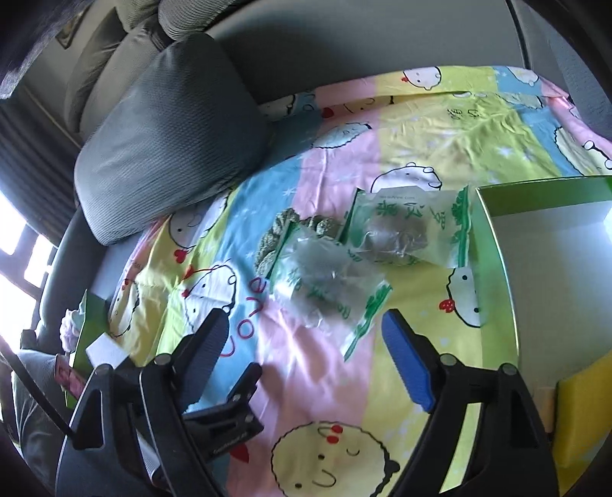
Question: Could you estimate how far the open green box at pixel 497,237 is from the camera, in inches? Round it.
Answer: Depth: 4 inches.

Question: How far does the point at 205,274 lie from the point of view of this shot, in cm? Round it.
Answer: 32 centimetres from the camera.

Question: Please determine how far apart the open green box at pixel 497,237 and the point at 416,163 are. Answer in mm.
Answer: It comes to 181 millimetres.

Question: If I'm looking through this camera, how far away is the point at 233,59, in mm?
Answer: Around 367 millimetres.

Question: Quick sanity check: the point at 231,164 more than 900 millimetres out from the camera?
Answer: no

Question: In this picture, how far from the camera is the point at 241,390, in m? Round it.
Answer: 0.17 metres.

